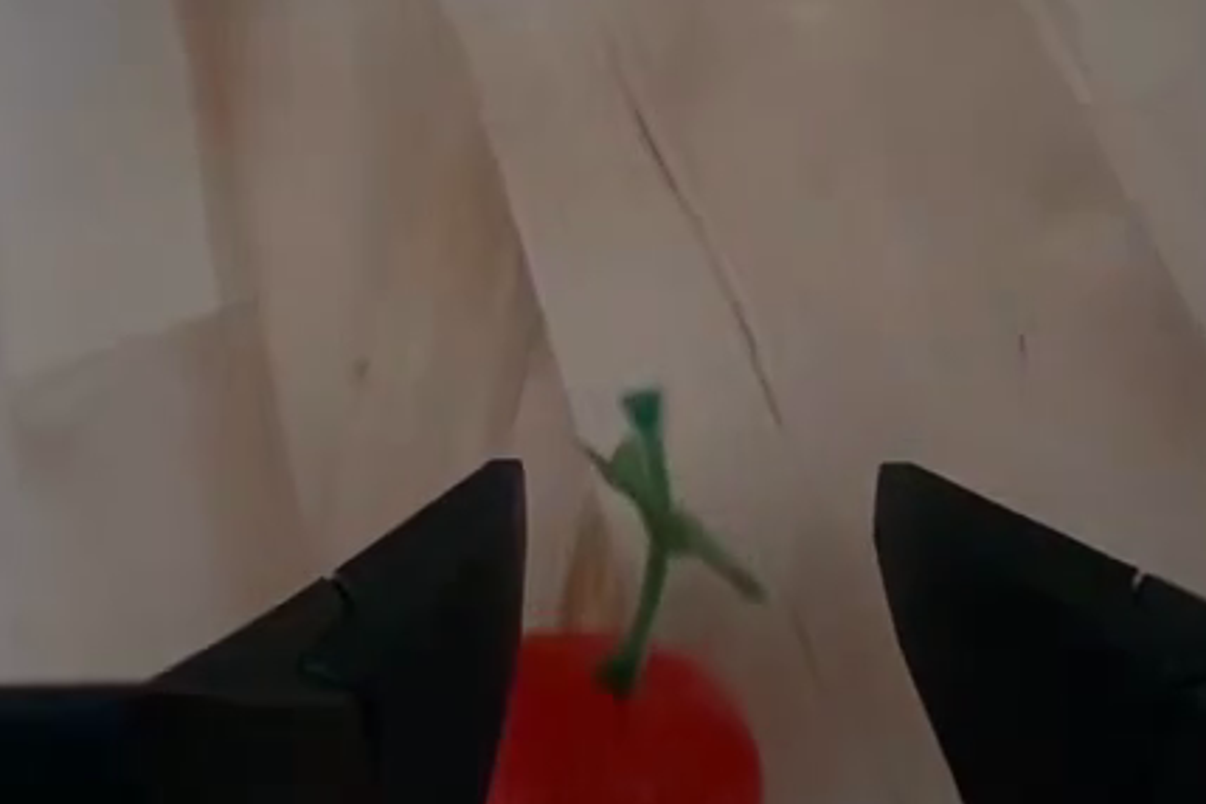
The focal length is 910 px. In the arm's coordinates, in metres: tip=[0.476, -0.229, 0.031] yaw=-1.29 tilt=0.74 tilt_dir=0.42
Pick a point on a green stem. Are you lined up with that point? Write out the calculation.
Green stem: pixel (664, 527)
Where the gripper would land, going straight down: (711, 552)
Error right in the picture ≈ -0.007 m
Error up in the picture ≈ 0.004 m
Picture right, in the arm's axes = (cos(yaw), sin(yaw)) = (cos(-1.29), sin(-1.29)) = (0.277, -0.961)
Picture up, in the arm's axes = (-sin(yaw), cos(yaw)) = (0.961, 0.277)
Move = error right · picture right + error up · picture up = -0.007 · (0.277, -0.961) + 0.004 · (0.961, 0.277) = (0.002, 0.008) m
New position = tip + move = (0.476, -0.229) + (0.002, 0.008) = (0.478, -0.221) m
Distance to move = √(0.002² + 0.008²) = 0.008 m
Lined up (within 0.02 m)? 0.008 < 0.02, so yes
